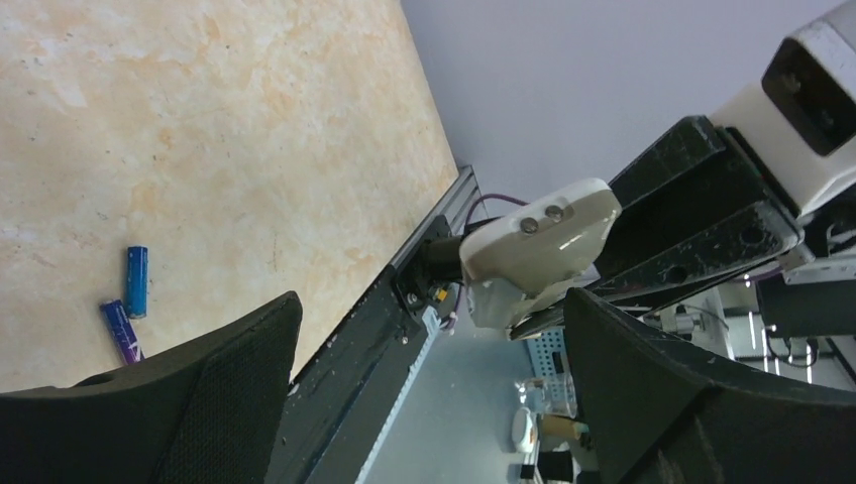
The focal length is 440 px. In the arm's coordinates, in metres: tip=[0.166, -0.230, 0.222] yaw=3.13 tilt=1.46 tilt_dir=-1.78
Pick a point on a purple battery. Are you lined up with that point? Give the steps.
Purple battery: pixel (111, 308)
Going straight down, the gripper lands at: (435, 298)
Offset right in the picture ≈ -0.008 m
Offset up in the picture ≈ 0.026 m (as if seen from straight overhead; perspective puts the point's pixel below the landing spot)
Picture right, in the arm's axes = (cos(yaw), sin(yaw)) = (cos(3.13), sin(3.13)) = (-1.000, 0.012)
Picture up, in the arm's axes = (-sin(yaw), cos(yaw)) = (-0.012, -1.000)
Move = offset right × picture right + offset up × picture up = -0.008 × (-1.000, 0.012) + 0.026 × (-0.012, -1.000) = (0.008, -0.026) m
New position = tip + move = (0.166, -0.230) + (0.008, -0.026) = (0.174, -0.256) m
Length of the move = √(0.008² + (-0.026)²) = 0.027 m
Lined up (within 0.02 m)? 0.027 ≥ 0.02, so no
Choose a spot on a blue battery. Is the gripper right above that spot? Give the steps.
Blue battery: pixel (137, 252)
Going straight down, the gripper lands at: (435, 298)
Offset right in the picture ≈ -0.006 m
Offset up in the picture ≈ 0.061 m
Picture right, in the arm's axes = (cos(yaw), sin(yaw)) = (cos(3.13), sin(3.13)) = (-1.000, 0.012)
Picture up, in the arm's axes = (-sin(yaw), cos(yaw)) = (-0.012, -1.000)
Move = offset right × picture right + offset up × picture up = -0.006 × (-1.000, 0.012) + 0.061 × (-0.012, -1.000) = (0.005, -0.061) m
New position = tip + move = (0.166, -0.230) + (0.005, -0.061) = (0.171, -0.291) m
Length of the move = √(0.005² + (-0.061)²) = 0.061 m
Lined up (within 0.02 m)? 0.061 ≥ 0.02, so no
